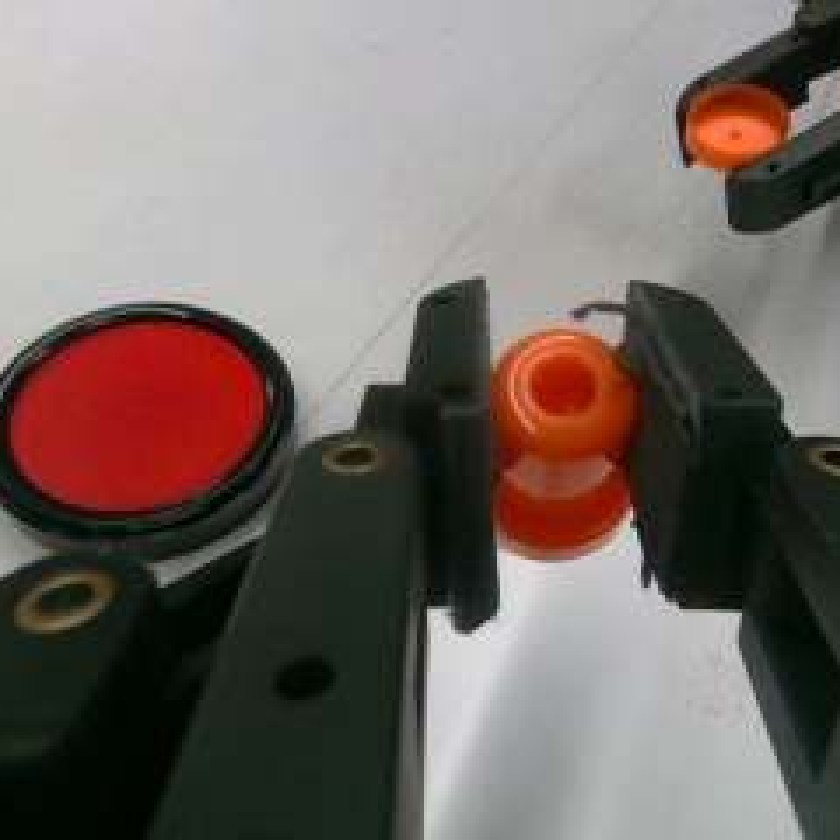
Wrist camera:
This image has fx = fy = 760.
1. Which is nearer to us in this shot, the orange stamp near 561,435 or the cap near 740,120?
orange stamp
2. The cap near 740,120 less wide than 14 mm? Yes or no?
no
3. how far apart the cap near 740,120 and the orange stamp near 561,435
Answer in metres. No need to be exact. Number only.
0.15
